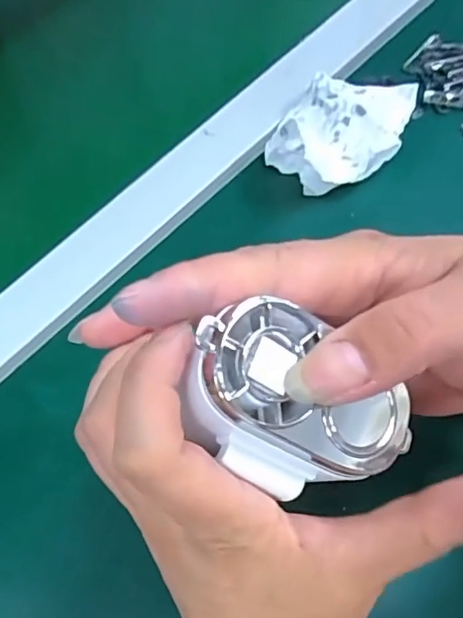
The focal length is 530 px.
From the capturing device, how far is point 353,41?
46.8 centimetres

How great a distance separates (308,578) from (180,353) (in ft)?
0.251

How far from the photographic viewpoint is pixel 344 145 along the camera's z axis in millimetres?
394

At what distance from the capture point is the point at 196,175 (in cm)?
39.0

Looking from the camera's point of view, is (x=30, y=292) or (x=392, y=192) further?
(x=392, y=192)

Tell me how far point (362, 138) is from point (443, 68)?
11.0cm

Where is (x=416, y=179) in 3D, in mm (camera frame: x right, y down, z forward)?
(114, -71, 392)

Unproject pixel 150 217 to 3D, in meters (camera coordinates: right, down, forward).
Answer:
(-0.055, -0.051, 0.368)

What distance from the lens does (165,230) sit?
363 mm

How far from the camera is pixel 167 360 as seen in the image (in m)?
0.141

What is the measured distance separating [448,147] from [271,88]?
0.126 m

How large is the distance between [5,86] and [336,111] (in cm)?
49.4

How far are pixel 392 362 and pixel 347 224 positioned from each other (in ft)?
0.799

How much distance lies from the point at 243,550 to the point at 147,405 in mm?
53

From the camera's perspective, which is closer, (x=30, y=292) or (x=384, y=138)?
(x=30, y=292)

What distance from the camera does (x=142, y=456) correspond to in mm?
128

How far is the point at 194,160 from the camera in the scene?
1.308 ft

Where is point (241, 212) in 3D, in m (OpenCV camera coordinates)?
(0.003, -0.054, 0.378)

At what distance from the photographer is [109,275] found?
1.112ft

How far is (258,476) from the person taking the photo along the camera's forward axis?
15.1 centimetres
